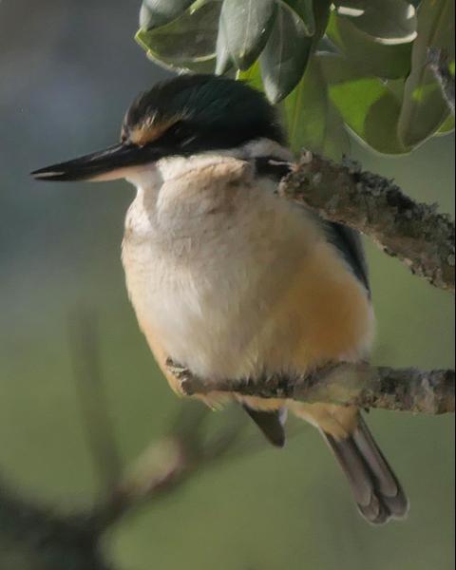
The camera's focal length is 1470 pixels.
The physical width of the kingfisher comes out to 83 mm.
